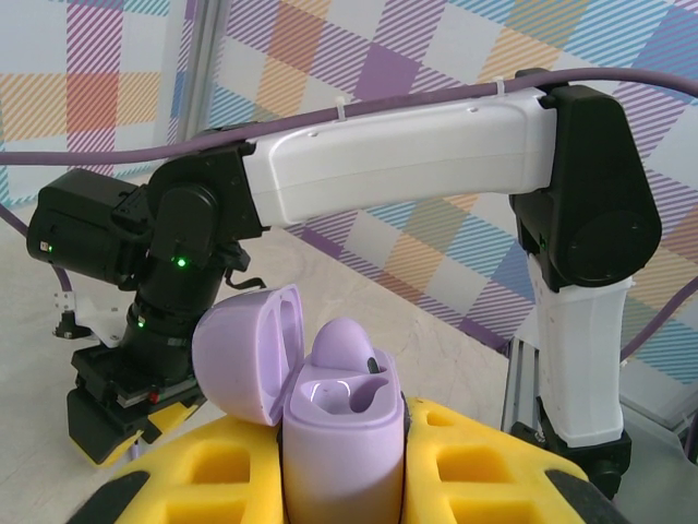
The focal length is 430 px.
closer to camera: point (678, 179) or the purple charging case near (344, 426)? The purple charging case near (344, 426) is the nearer one.
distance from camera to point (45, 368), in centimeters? That's 41.2 cm.
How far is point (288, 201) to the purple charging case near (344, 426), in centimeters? 20.8 cm
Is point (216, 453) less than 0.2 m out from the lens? yep
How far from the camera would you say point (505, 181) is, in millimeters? Somewhere near 255 mm.
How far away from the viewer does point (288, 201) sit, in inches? The depth is 10.3 in.
